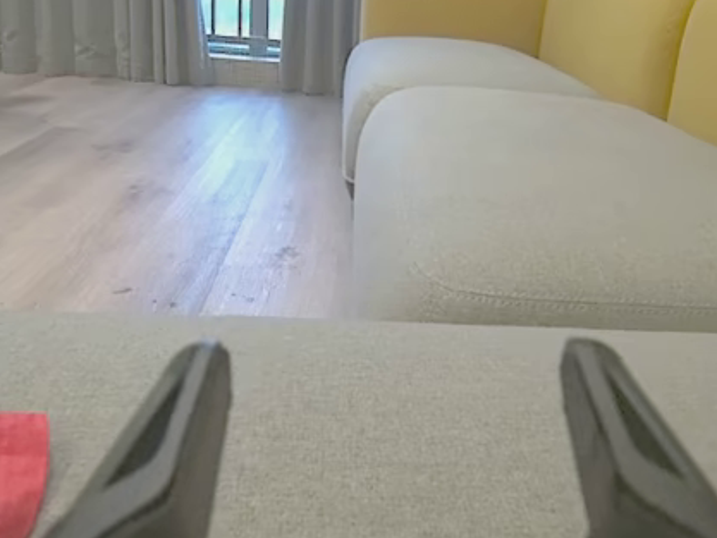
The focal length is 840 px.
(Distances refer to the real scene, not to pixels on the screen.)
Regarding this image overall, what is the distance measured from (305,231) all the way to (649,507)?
6.042ft

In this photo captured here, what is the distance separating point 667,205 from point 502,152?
255 mm

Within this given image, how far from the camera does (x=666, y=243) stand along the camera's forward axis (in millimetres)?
750

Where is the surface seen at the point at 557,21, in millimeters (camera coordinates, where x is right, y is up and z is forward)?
(625, 774, 2633)

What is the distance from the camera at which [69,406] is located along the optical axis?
37.7cm

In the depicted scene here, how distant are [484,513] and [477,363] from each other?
140mm

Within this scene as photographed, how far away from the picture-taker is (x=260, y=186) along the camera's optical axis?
2.26m

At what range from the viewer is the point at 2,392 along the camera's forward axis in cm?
39.0

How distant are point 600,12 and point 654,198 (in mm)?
1448

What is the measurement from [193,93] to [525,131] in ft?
8.73

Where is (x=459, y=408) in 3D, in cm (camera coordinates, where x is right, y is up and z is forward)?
(4.7, -6.5, 38.8)

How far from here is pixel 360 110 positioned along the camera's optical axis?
6.117ft

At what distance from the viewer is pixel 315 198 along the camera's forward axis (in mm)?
2169

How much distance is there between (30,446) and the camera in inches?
12.72

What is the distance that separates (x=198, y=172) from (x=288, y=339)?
75.50 inches

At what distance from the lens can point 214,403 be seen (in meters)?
0.10

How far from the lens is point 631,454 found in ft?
0.28

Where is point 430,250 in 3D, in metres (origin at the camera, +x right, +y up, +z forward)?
(0.065, 0.017, 0.756)
